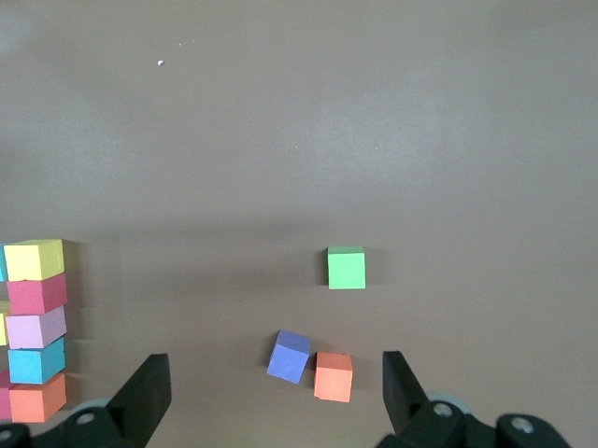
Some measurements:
The point at (319,70) sits 23.8 inches from the camera.
The distance between the lens and the point at (416,407) is 4.5 inches.
The distance of the point at (558,203) from the point at (371,215) is about 12.7 inches.
Looking through the camera, the point at (558,203) is about 24.4 inches away.
The camera is separated from the point at (155,394) by 5.5 inches.
The estimated depth of the point at (426,334) from the camera is 25.9 inches.
In camera coordinates, the point at (413,351) has a depth of 26.1 inches.
Relative to the camera, the point at (371,215) sits at a depth of 25.0 inches.
